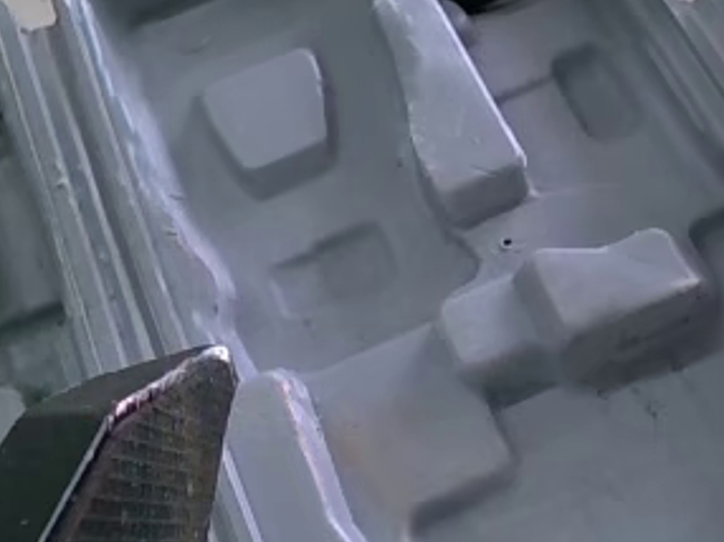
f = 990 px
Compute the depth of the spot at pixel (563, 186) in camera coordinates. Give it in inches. 7.9 in
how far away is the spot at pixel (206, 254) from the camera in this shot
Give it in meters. 0.210 m
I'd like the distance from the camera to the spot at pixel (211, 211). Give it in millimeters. 216 mm
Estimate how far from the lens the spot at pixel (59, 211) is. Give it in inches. 8.0 in
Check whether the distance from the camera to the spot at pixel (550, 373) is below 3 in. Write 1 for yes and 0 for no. 0
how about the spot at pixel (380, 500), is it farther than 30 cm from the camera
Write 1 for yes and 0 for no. 0
